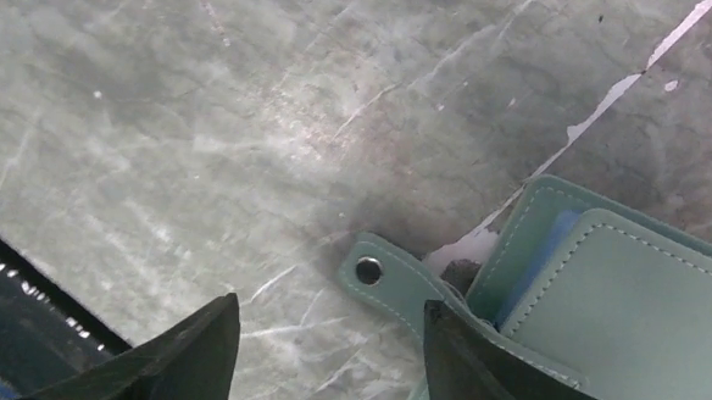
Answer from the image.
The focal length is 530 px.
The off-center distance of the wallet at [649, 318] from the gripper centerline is 82 mm right.
